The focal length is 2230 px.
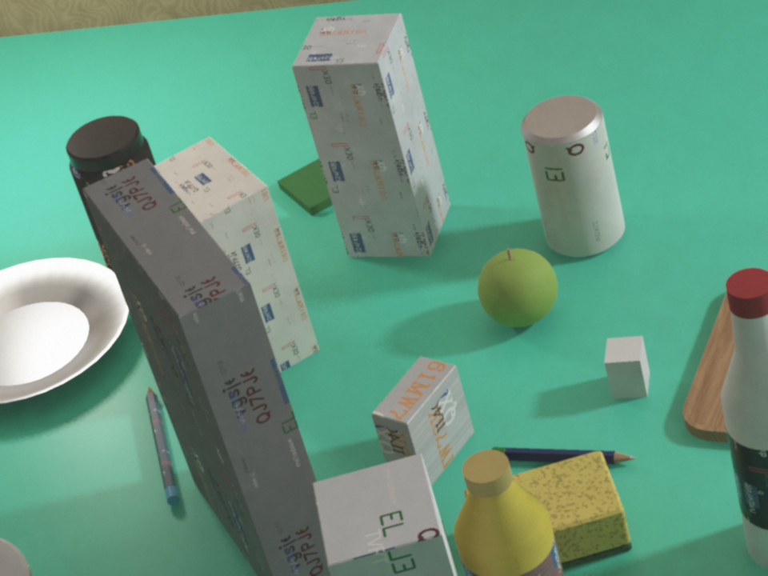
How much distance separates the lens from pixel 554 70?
6.729 feet

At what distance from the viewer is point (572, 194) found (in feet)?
5.84

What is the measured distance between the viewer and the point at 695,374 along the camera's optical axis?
1.69m

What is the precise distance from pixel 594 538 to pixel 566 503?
30 mm

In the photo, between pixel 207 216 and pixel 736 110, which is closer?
pixel 207 216

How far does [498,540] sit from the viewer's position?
55.44 inches

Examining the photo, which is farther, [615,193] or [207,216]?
[615,193]

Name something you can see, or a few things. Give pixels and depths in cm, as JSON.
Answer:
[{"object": "box", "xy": [372, 134], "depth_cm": 180.3}]

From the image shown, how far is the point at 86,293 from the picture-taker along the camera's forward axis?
6.322 feet

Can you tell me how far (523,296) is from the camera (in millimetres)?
1737

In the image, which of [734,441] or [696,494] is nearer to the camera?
[734,441]

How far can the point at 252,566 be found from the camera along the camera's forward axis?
162.2 centimetres

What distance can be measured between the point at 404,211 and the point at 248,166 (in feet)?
0.80

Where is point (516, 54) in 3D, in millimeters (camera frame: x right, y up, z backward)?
(124, 218, -2086)

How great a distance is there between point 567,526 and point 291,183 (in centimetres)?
56.2

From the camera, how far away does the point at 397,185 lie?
6.008 ft

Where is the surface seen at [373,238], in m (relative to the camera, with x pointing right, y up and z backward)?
(-0.009, 0.042, -1.876)

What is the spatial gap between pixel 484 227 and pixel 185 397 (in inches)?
16.97
